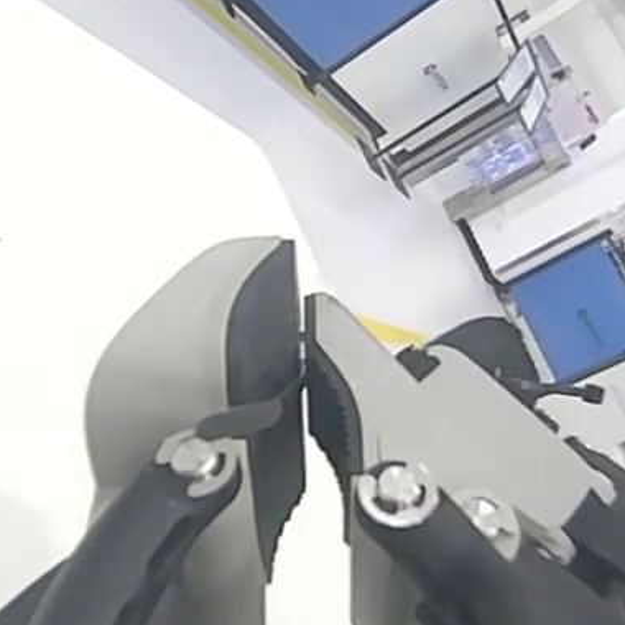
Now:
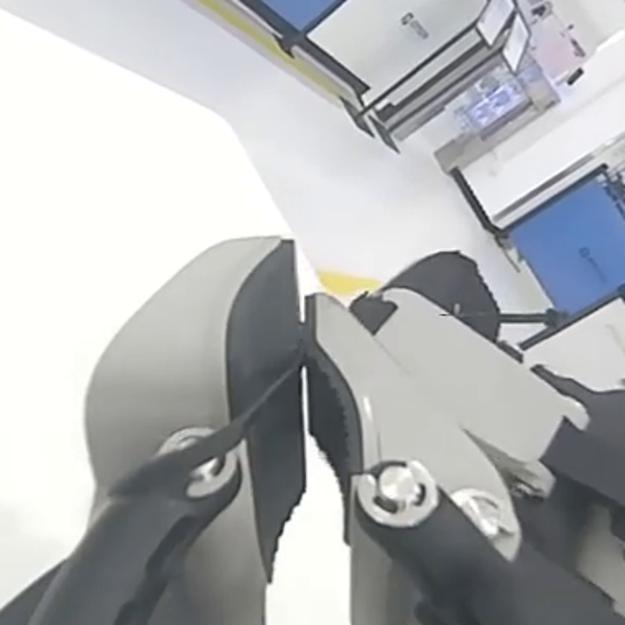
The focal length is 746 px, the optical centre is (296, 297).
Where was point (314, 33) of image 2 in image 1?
[338, 74]
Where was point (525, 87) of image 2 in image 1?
[538, 147]
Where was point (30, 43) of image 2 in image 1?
[88, 54]
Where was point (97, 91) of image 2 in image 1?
[145, 107]
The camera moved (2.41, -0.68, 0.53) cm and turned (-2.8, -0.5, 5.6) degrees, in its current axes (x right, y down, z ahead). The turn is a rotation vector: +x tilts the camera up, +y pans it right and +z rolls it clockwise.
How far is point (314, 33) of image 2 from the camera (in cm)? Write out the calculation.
In image 1: (338, 74)
Lens distortion: small
Without the rotation = (338, 74) rotated by (2.8, 0.5, -5.6) degrees = (321, 30)
Parallax in x = 321 - 314 = 7 px, too small to triangulate
Depth by eye ~ 371.4 cm
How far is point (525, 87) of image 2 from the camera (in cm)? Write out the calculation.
In image 1: (538, 147)
Lens distortion: small
Without the rotation = (538, 147) rotated by (2.8, 0.5, -5.6) degrees = (530, 85)
Parallax in x = 530 - 525 = 5 px, too small to triangulate
Depth by eye ~ 397.5 cm
